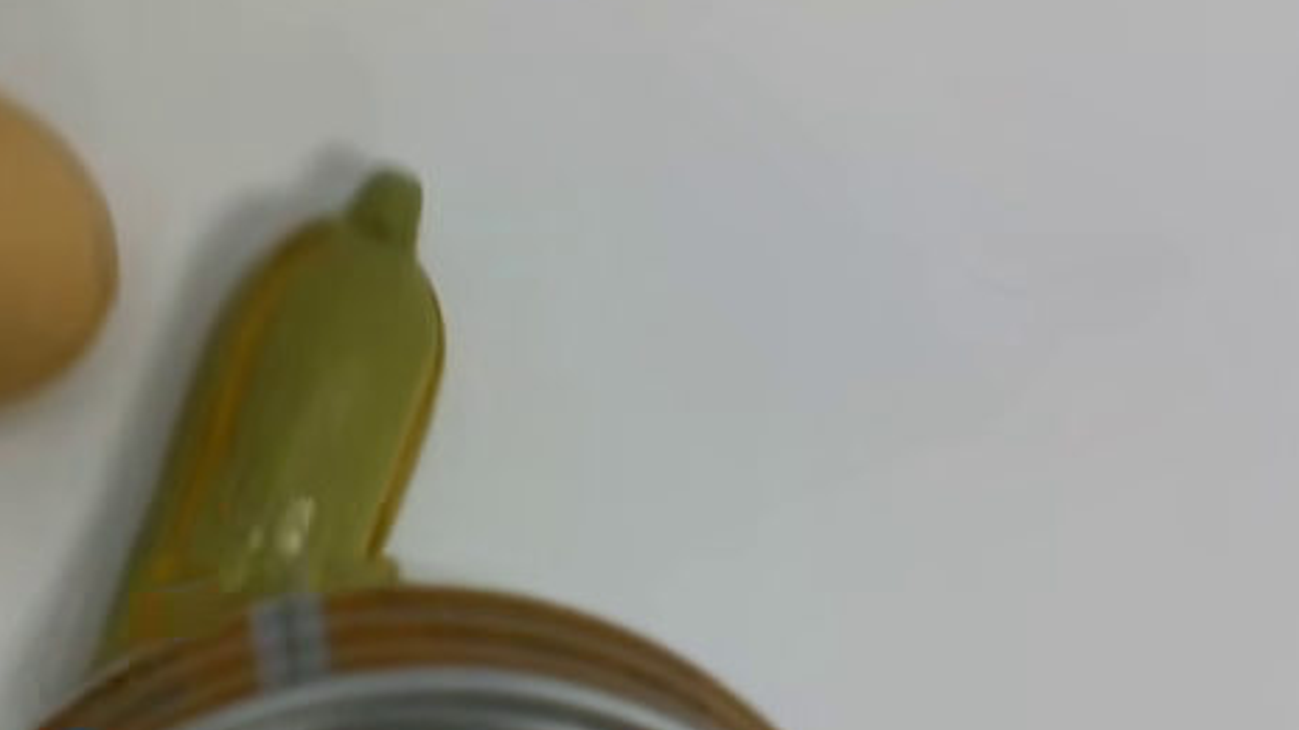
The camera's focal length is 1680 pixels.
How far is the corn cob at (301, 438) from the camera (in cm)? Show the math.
Real size ≈ 4.6 cm
Edge pixels: (187, 398), (409, 476)
Size in pixels = √((409 − 187)² + (476 − 398)²) = 235 px
Depth = focal length × real size / size in pixels = 1680 × 4.6 / 235 = 32.9 cm
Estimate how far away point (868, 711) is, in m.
0.354
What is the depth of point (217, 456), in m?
0.314
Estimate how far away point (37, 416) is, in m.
0.343
